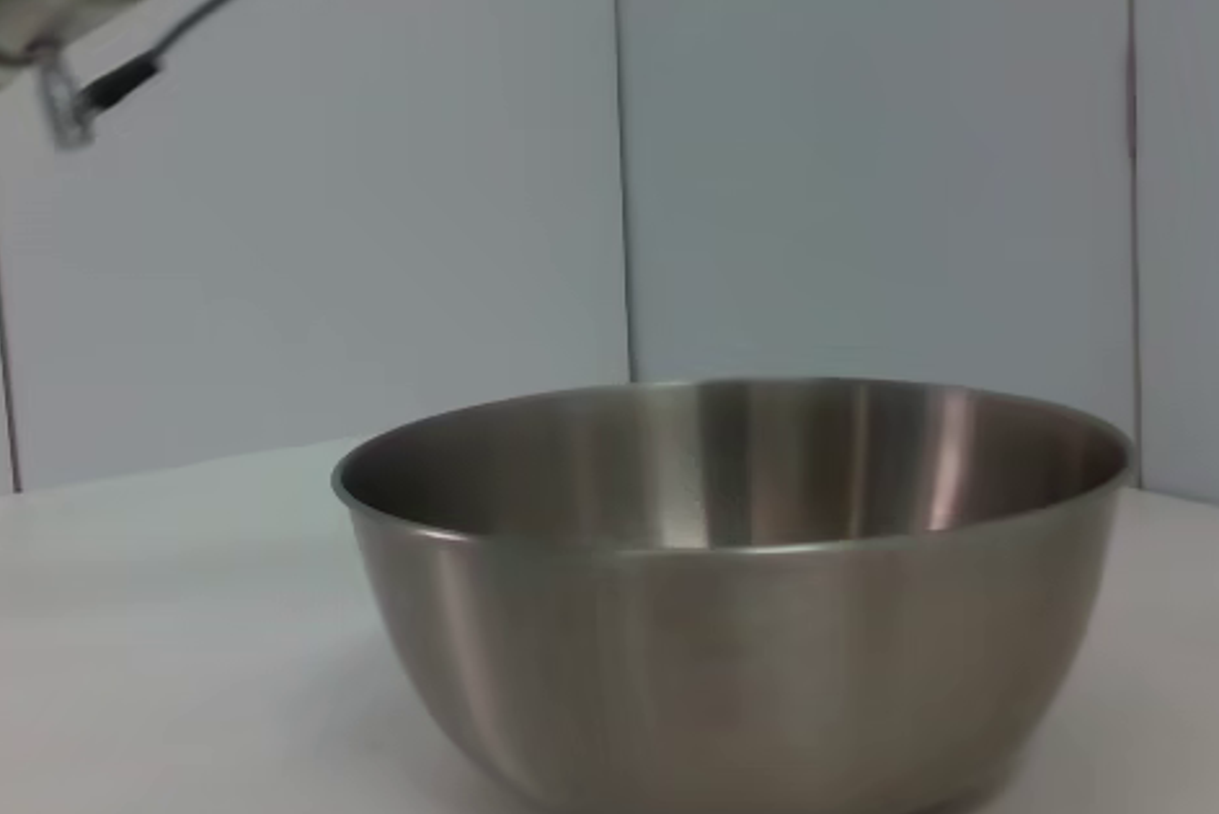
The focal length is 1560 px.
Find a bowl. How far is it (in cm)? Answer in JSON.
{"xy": [742, 587], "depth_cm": 35.1}
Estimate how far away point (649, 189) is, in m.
1.04
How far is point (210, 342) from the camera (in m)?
0.91
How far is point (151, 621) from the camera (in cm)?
62.2
